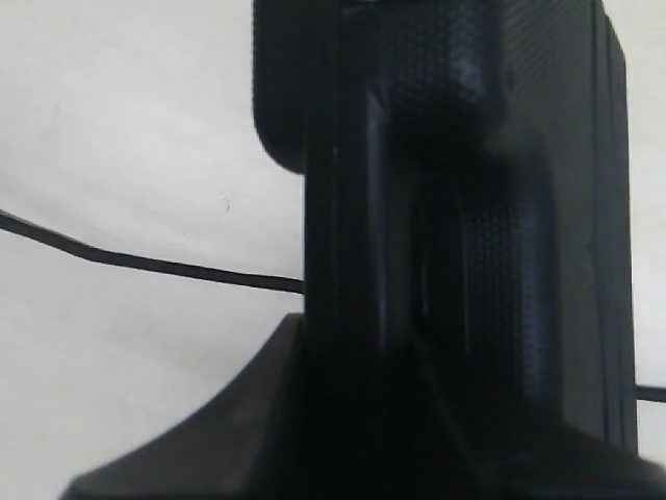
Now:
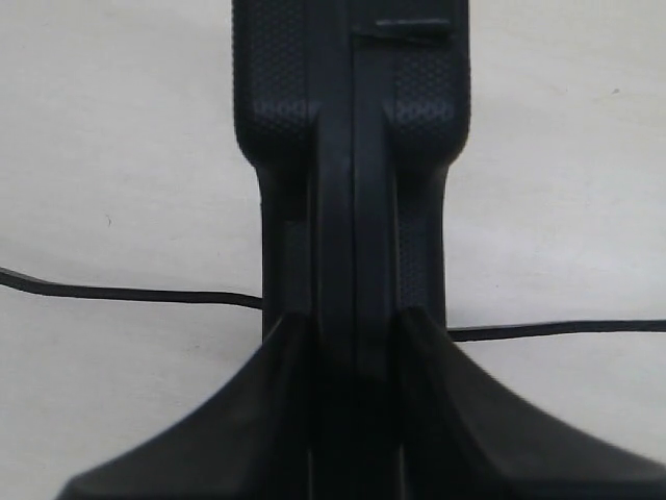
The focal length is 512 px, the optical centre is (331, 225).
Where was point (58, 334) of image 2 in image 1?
[154, 329]
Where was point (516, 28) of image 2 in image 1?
out of view
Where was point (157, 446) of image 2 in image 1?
on the gripper
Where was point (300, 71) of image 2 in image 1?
moved
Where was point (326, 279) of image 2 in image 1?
moved
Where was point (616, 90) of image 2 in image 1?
out of view
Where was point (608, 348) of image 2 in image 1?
out of view
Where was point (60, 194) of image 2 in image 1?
[179, 169]
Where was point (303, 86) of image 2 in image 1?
moved
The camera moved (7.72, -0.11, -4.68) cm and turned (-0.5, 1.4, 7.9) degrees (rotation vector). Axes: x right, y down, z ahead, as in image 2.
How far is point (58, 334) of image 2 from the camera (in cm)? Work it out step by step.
Match in image 1: (154, 329)
Lens distortion: small
Without the rotation = (154, 329) rotated by (0.5, -1.4, -7.9) degrees = (156, 350)
Disparity in x = 156 − 58 = 98 px
Pixels from centre = 156 − 331 = -175 px
Depth = (focal length × move right − pixels from centre × move ahead) / disparity = (512 × 7.72 − (-175) × (-4.68)) / 98 = (3952.64 − 819) / 98 = 3133.64 / 98 = 32.0 cm
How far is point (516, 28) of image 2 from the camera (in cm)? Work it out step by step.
Match in image 1: out of view, so can't triangulate
Depth by eye ≈ 33.2 cm
